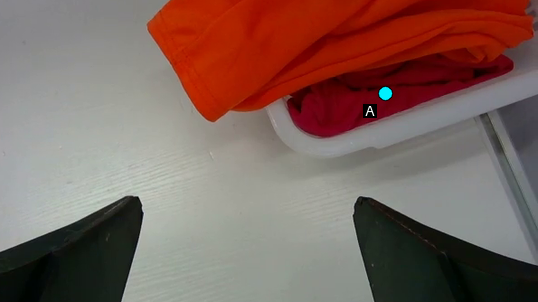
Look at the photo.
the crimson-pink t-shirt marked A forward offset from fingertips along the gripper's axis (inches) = 5.5
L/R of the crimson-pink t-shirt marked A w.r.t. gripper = right
